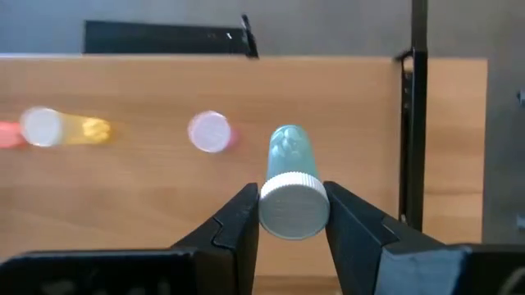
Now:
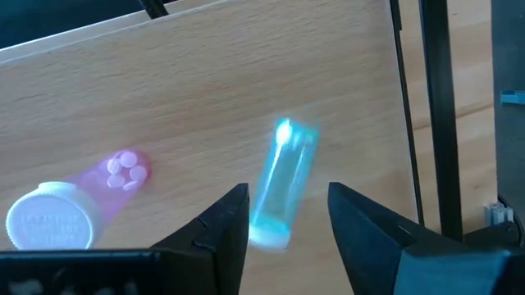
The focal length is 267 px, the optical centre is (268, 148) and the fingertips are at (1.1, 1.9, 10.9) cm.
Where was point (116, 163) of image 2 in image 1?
[217, 131]
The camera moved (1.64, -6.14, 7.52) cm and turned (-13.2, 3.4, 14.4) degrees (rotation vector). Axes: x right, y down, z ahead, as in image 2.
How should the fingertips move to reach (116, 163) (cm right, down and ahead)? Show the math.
Same point in image 1: (217, 131)
Lens distortion: small
Corrected for the turn = (217, 131) rotated by (13.2, -3.4, -14.4) degrees = (188, 83)
Disparity in y = 83 - 163 = -80 px
Pixels from centre = 83 - 148 = -65 px
Depth = (focal length * move down - pixels from centre * move ahead) / disparity = (267 * (-6.14) - (-65) * 7.52) / (-80) = (-1639.38 - (-488.8)) / (-80) = -1150.58 / (-80) = 14.4 cm
Right of the camera = (x - centre x) * depth / focal length = (116 - 268) * 14.4 / 267 = -8.2 cm
Down from the camera = (y - centre y) * depth / focal length = (163 - 148) * 14.4 / 267 = 0.8 cm
Offset = (right, down, depth) - fingertips = (-8.2, 0.8, 14.4) - (1.1, 1.9, 10.9) = (-9.3, -1.1, 3.5) cm
Would closing now pinch that exact spot? no
